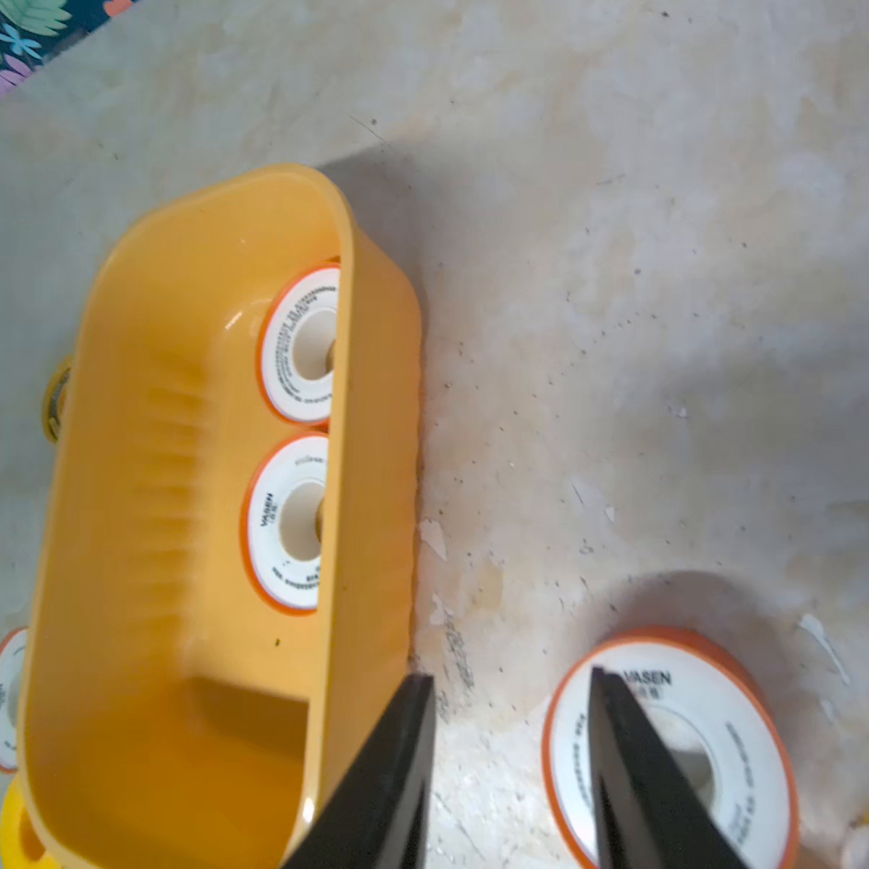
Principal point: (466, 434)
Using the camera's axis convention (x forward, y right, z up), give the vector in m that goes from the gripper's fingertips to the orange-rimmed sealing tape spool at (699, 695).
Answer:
(0.048, 0.060, -0.024)
